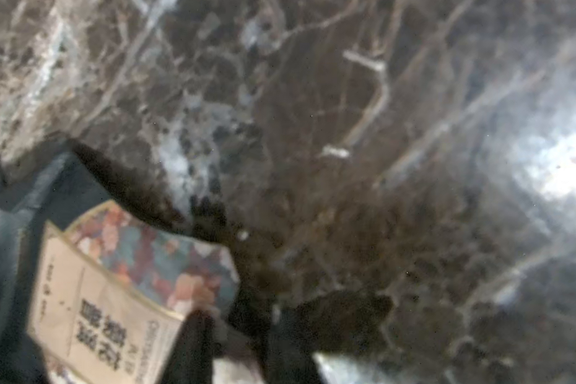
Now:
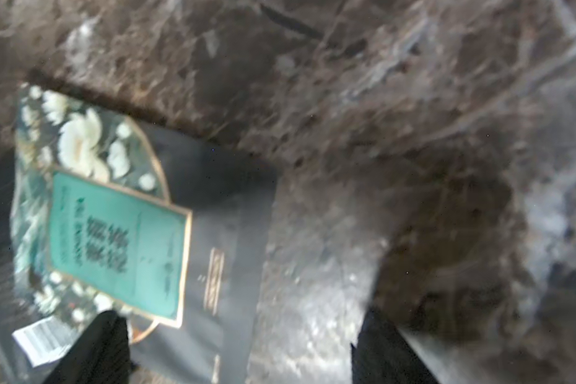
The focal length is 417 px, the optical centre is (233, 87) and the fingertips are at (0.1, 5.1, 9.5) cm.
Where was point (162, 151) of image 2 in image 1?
out of view
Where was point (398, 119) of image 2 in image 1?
[68, 107]
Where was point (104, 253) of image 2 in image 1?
out of view
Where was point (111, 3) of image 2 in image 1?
out of view
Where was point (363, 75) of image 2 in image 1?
[37, 77]
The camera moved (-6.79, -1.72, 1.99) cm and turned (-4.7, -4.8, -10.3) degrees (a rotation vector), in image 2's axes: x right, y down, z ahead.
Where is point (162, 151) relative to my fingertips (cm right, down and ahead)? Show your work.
Same point in image 1: out of view, so can't triangulate
Depth by eye ≈ 12.0 cm
Right of the camera ≈ -2.1 cm
Down from the camera ≈ 1.7 cm
Offset = (right, down, depth) − fingertips = (-2.1, 1.7, 12.0) − (0.1, 5.1, 9.5) = (-2.2, -3.4, 2.5) cm
If I closed now, would that point be between the fingertips? no
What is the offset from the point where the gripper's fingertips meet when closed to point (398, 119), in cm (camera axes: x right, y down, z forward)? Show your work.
Same point in image 1: (68, 107)
Lens distortion: small
Without the rotation = (68, 107) rotated by (4.7, 4.8, 10.3) degrees = (109, 47)
Parallax in x = 109 − 398 = -289 px
Pixels from centre = 109 − 233 = -124 px
Depth = (focal length × move right − pixels from centre × move ahead) / parallax = (417 × (-6.79) − (-124) × 1.99) / (-289) = (-2831.43 − (-246.76)) / (-289) = -2584.67 / (-289) = 8.9 cm
Right of the camera = (x − centre x) × depth / focal length = (398 − 233) × 8.9 / 417 = 3.5 cm
Down from the camera = (y − centre y) × depth / focal length = (119 − 87) × 8.9 / 417 = 0.7 cm
Offset = (right, down, depth) − fingertips = (3.5, 0.7, 8.9) − (0.1, 5.1, 9.5) = (3.4, -4.4, -0.6) cm
If I closed now, would that point be between the fingertips? no
